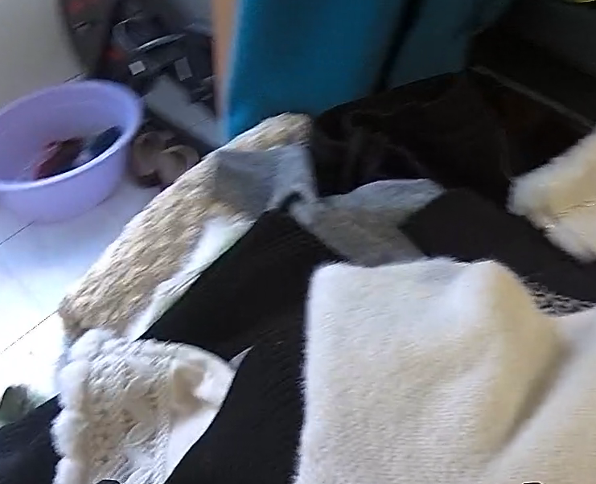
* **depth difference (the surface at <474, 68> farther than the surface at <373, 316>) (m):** 0.250
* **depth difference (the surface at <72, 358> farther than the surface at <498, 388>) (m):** 0.116
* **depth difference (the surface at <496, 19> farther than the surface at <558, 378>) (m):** 0.275
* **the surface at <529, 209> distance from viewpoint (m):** 0.481
